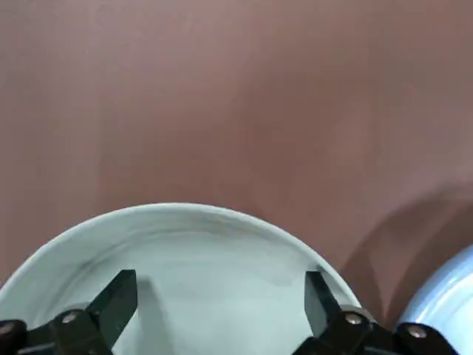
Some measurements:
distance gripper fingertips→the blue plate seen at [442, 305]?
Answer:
That's about 116 mm.
